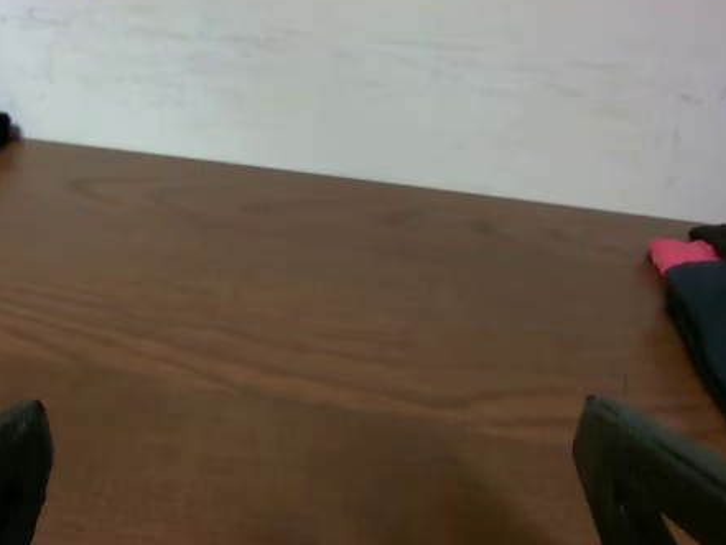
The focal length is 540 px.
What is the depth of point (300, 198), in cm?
56.6
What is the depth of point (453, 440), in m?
0.306
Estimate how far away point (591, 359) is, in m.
0.375
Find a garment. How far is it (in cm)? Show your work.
Position in the image: (672, 251)
Opposite edges: (651, 256), (716, 256)
Span in pixels = 716 − 651 = 65 px
Real span ≈ 5.5 cm
Depth = focal length × real span ÷ span in pixels = 540 × 5.5 ÷ 65 = 45.7 cm
